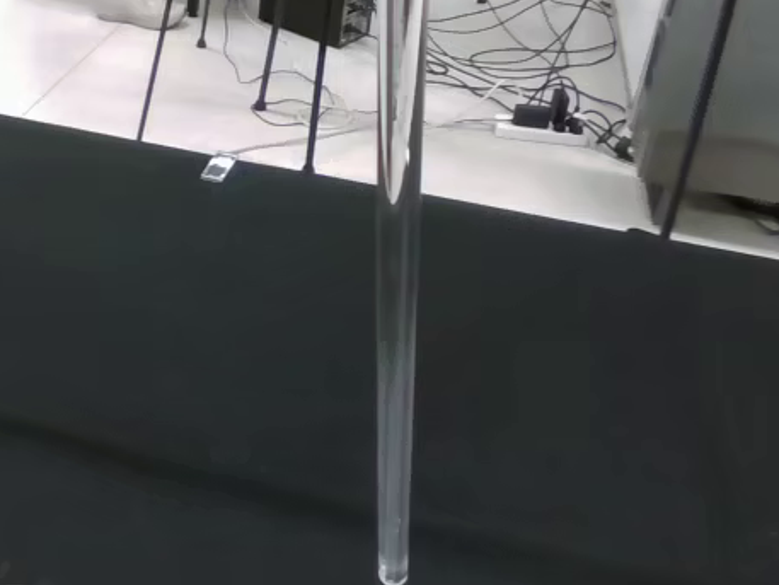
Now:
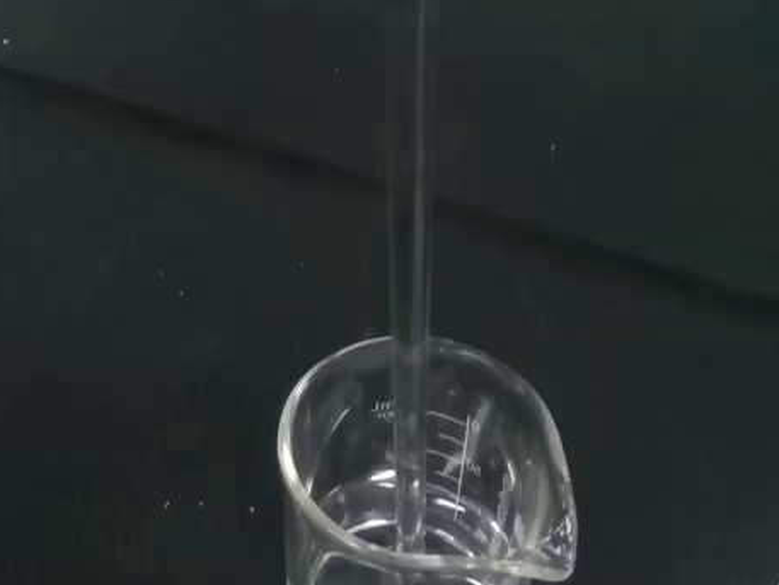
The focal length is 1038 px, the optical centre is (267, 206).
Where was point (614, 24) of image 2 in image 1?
[223, 265]
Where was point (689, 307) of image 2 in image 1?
[264, 513]
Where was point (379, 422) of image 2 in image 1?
out of view
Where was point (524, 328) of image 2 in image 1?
[133, 548]
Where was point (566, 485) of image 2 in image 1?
out of view
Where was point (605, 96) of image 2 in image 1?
[212, 330]
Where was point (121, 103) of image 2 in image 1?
out of view
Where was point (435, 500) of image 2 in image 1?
out of view
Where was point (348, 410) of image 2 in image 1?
out of view
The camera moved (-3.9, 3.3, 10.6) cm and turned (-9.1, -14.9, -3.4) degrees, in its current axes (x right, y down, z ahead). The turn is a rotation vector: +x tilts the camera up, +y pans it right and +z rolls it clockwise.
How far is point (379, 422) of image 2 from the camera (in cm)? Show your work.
Match in image 1: out of view, so can't triangulate
Depth ≈ 29.0 cm
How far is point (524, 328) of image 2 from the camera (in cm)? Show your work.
Match in image 1: (133, 548)
Lens distortion: small
Corrected for the turn = (133, 548) rotated by (9.1, 14.9, 3.4) degrees = (390, 372)
Disparity in x = 390 - 524 = -134 px
Pixels from centre = 390 - 267 = 123 px
Depth = (focal length · move right - pixels from centre · move ahead) / disparity = (1038 · (-3.9) - 123 · 10.6) / (-134) = (-4048.2 - 1303.8) / (-134) = -5352 / (-134) = 39.9 cm
